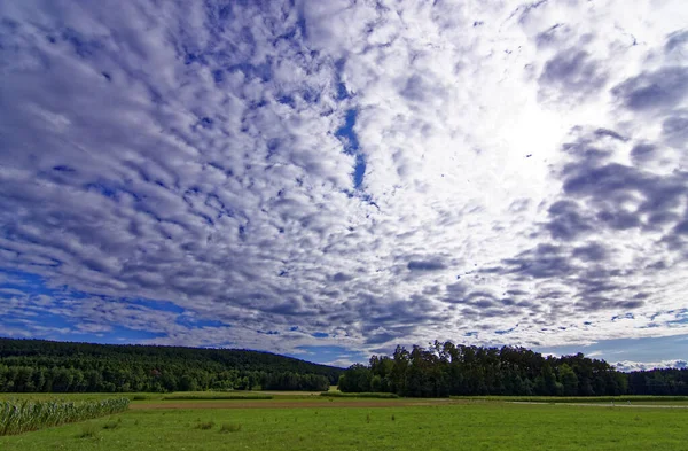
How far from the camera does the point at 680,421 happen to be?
41.2m

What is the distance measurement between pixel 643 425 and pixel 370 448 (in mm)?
28727

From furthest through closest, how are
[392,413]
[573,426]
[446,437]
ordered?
[392,413], [573,426], [446,437]

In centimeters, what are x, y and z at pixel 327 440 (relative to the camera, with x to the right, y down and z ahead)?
(-115, 1479, 2927)

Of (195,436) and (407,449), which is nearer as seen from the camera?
(407,449)

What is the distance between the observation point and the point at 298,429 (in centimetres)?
3597

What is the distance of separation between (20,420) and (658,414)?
7048 cm

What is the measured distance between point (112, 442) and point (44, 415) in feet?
69.3

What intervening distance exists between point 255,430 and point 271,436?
15.7 feet

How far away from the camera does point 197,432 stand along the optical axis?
35219 mm

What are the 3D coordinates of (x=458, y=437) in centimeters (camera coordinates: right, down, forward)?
(800, 1488, 2977)

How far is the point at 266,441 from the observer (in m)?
28.7

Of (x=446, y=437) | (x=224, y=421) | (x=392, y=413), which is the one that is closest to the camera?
(x=446, y=437)

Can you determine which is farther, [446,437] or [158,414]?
[158,414]

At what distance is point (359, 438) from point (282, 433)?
7.15 meters

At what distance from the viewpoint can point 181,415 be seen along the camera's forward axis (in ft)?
180

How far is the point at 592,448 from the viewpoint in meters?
24.9

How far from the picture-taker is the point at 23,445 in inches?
1103

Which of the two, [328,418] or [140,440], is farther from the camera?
[328,418]

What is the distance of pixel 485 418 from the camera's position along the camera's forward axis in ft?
149

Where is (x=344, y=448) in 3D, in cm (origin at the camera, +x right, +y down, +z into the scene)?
(3, 1342, 2559)

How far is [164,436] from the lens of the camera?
32.4 m

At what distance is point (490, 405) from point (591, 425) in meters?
42.5
